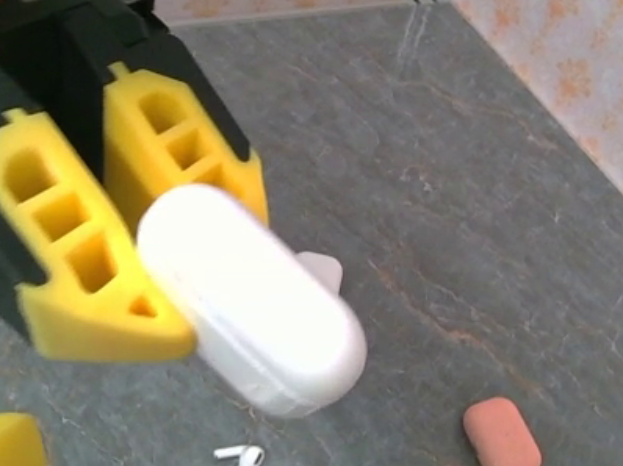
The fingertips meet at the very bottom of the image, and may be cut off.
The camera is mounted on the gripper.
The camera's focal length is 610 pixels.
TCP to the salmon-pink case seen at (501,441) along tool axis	25 centimetres
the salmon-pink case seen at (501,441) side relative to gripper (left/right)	right
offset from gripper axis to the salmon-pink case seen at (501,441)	11 centimetres to the right, 27 centimetres down
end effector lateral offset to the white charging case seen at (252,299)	2 centimetres to the left
